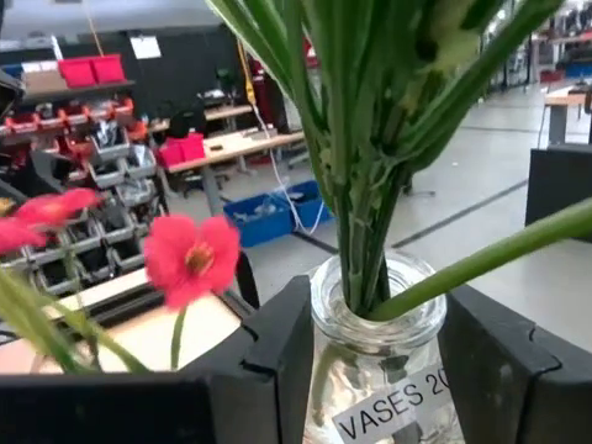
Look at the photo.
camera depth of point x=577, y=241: 2.21 metres
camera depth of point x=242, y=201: 3.43 metres
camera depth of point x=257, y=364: 0.06 metres
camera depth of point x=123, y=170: 2.31 metres
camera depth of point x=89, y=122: 2.23 metres
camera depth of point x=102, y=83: 2.25 metres
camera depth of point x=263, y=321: 0.08 metres
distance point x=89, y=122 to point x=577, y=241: 2.85 metres
